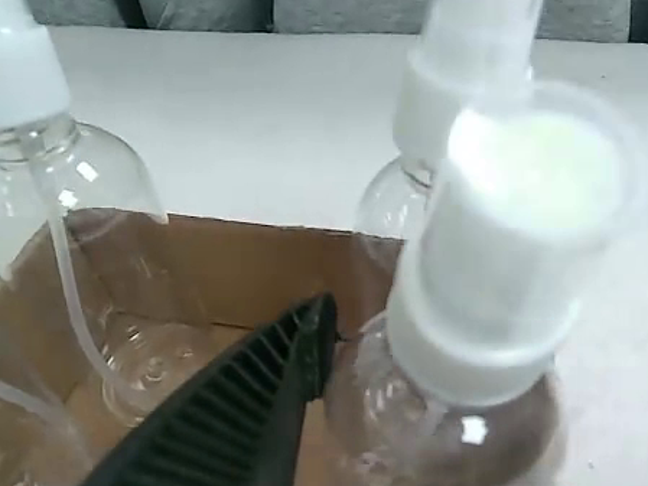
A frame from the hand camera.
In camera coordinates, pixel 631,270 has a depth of 268 mm.
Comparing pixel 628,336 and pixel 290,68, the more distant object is pixel 290,68.
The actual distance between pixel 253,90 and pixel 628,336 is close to 254 mm.
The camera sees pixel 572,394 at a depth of 236 mm.
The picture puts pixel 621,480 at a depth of 211 mm.
